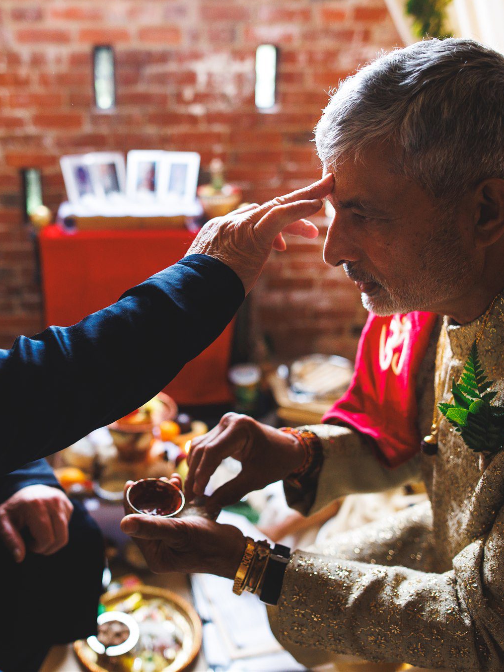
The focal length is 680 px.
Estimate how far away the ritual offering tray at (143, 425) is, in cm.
273.8
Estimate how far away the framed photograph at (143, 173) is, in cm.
372.7
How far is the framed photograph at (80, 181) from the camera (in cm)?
373.2
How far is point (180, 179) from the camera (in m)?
3.744
